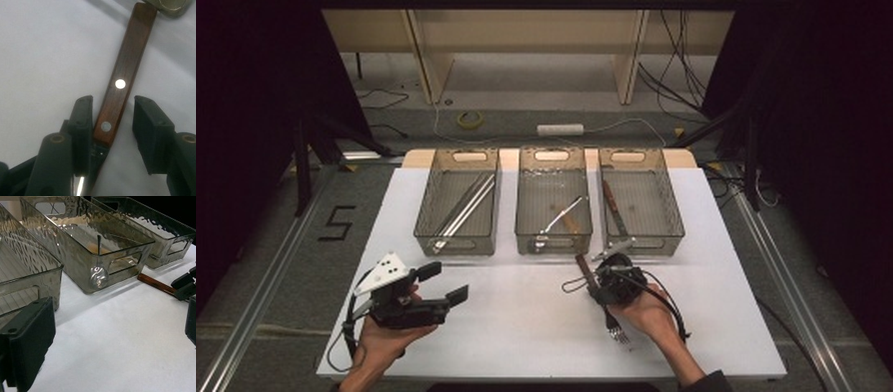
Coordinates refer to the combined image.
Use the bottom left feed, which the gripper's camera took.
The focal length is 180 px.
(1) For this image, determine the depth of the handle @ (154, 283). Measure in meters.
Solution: 0.347m
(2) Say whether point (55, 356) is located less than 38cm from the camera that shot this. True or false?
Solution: true
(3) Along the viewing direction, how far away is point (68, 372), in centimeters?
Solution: 20.0cm
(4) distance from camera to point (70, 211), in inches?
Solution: 18.6in
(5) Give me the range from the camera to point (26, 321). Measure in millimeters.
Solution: 75mm
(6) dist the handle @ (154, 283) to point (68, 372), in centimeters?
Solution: 23.4cm
